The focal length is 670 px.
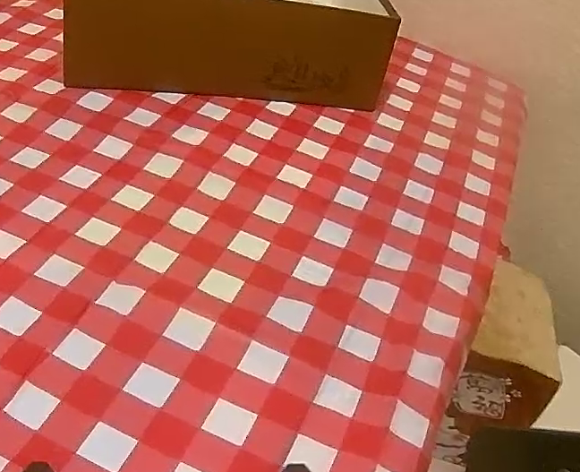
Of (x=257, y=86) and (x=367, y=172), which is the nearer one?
(x=367, y=172)

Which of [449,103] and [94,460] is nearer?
[94,460]

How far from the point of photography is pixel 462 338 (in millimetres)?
503

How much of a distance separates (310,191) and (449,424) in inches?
17.66

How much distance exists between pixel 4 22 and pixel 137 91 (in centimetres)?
23.6

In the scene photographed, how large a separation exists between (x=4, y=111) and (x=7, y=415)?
356 millimetres

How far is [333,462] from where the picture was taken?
0.393 meters

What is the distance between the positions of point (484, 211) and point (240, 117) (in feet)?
0.861

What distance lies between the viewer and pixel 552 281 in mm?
1050

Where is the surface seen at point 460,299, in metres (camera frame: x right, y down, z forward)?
(0.141, 0.049, 0.537)

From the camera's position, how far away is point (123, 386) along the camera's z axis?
0.404 metres

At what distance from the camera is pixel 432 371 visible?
469mm

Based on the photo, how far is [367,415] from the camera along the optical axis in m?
0.427

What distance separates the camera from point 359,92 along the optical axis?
72.2 cm

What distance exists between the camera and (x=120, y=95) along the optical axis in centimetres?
66.6

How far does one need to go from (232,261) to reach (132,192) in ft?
0.370

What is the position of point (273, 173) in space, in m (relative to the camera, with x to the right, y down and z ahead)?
(-0.015, -0.058, 0.616)

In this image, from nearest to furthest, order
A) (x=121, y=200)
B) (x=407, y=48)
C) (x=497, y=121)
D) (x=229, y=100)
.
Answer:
1. (x=121, y=200)
2. (x=229, y=100)
3. (x=497, y=121)
4. (x=407, y=48)

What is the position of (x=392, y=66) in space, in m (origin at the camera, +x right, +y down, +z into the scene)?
(0.138, -0.221, 0.849)

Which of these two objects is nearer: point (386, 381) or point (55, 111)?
point (386, 381)

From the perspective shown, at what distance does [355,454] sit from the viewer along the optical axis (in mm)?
401

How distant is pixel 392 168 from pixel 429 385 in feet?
0.872

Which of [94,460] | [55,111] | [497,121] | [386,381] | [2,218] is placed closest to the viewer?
[94,460]
